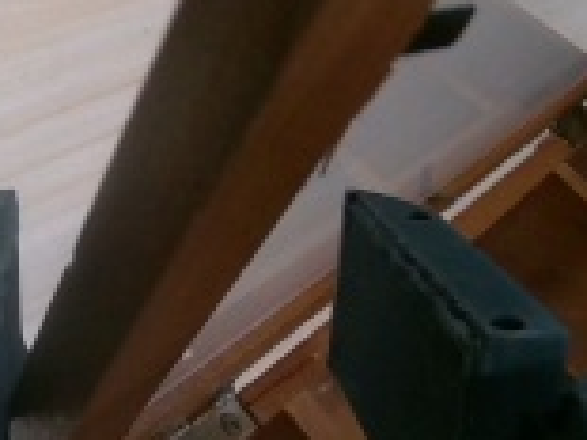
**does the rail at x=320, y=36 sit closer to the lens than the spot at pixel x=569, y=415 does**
yes

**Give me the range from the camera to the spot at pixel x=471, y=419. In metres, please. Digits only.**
0.078

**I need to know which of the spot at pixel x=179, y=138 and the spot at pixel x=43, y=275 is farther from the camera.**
spot at pixel x=43, y=275

